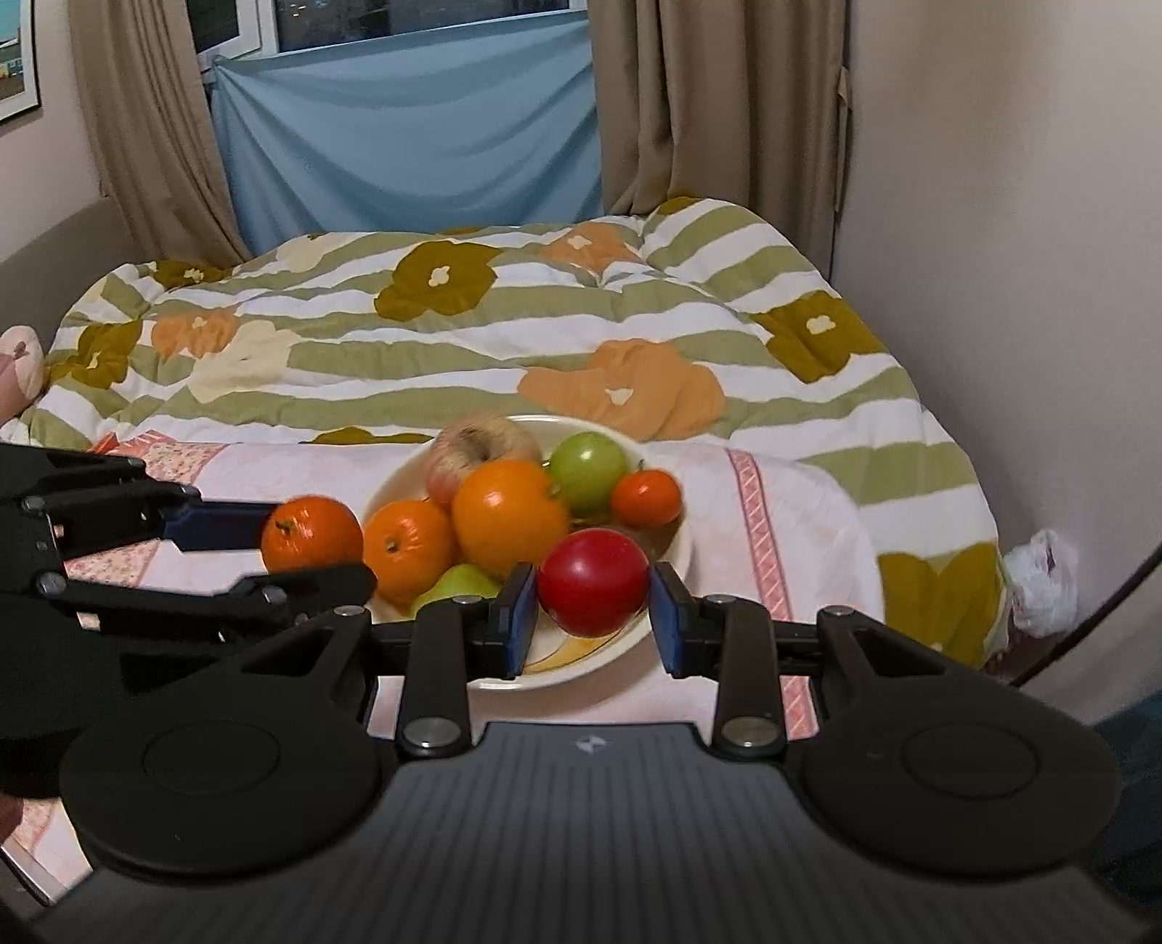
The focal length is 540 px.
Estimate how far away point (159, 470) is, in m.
0.40
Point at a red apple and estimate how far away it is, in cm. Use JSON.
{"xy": [595, 582], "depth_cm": 13.2}
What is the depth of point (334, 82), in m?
1.14
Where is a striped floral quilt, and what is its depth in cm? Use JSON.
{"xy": [510, 340], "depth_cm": 83.6}
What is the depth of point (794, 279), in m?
0.93
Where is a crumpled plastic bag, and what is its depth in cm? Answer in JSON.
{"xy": [1043, 576], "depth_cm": 54.7}
